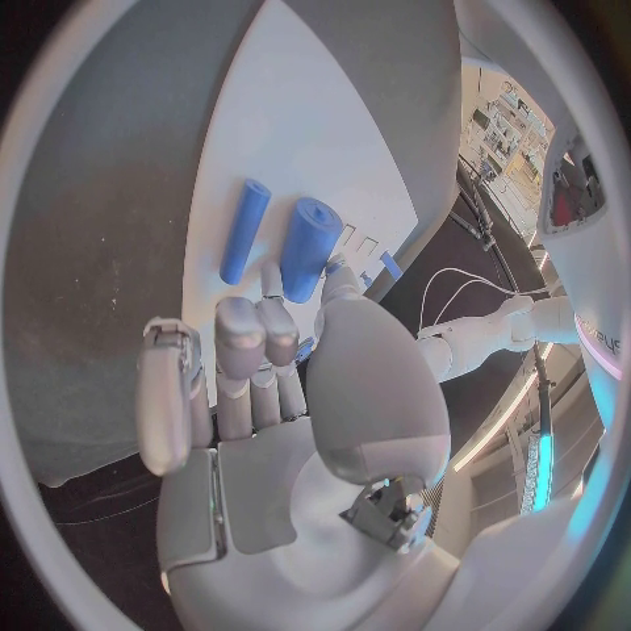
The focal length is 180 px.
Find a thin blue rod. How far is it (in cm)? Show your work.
Location: (245, 230)
Opposite edges: (226, 283), (259, 183)
Apparent size = sqrt((259 - 226)^2 + (283 - 183)^2) = 105 px
Real size: about 4.9 cm
Depth = focal length * real size / apparent size = 180 * 4.9 / 105 = 8.4 cm
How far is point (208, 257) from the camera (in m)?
0.093
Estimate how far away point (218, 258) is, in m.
0.099
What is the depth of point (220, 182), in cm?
6.9
